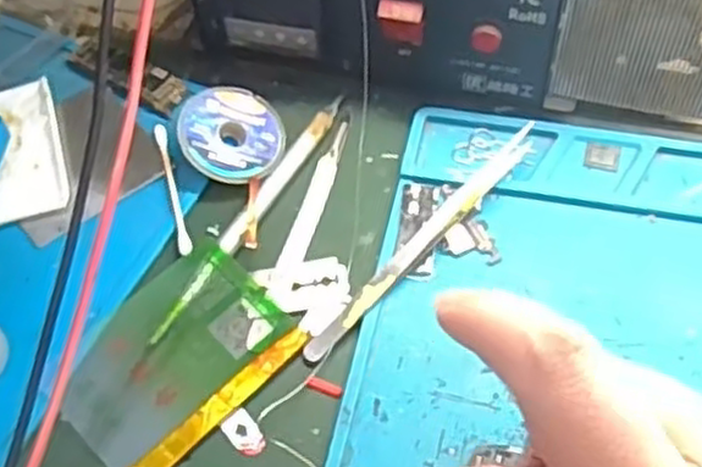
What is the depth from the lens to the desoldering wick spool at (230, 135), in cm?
36.5
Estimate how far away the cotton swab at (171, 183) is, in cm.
35.8
